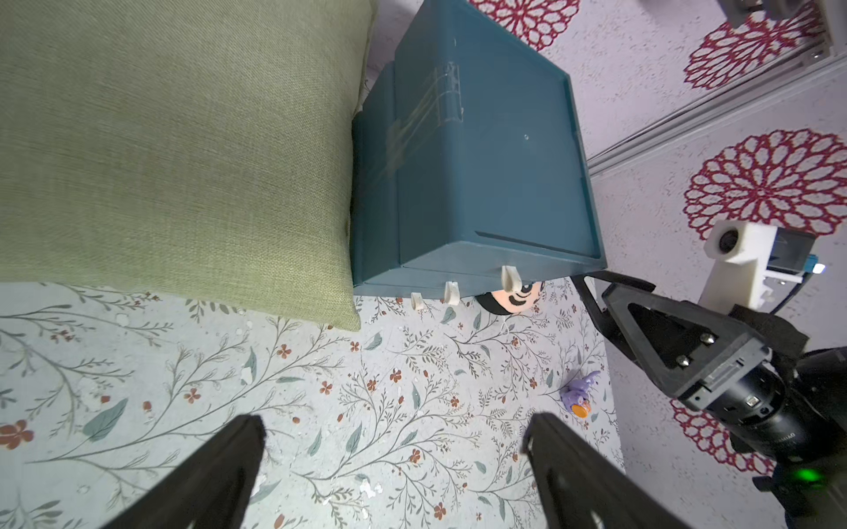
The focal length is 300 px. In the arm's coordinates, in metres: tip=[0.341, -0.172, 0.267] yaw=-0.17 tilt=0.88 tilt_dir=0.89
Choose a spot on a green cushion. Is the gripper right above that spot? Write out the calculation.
Green cushion: at (178, 111)
Where the gripper would land: (275, 374)
Offset right in the picture ≈ -0.097 m
Offset up in the picture ≈ 0.163 m
Picture right, in the arm's axes = (cos(yaw), sin(yaw)) = (cos(-0.17), sin(-0.17)) = (0.986, -0.169)
Picture up, in the arm's axes = (-sin(yaw), cos(yaw)) = (0.169, 0.986)
Move = offset right × picture right + offset up × picture up = -0.097 × (0.986, -0.169) + 0.163 × (0.169, 0.986) = (-0.068, 0.177) m
New position = tip + move = (0.341, -0.172) + (-0.068, 0.177) = (0.273, 0.005) m
Length of the move = √((-0.068)² + 0.177²) = 0.190 m
Lined up (within 0.02 m)? 0.190 ≥ 0.02, so no
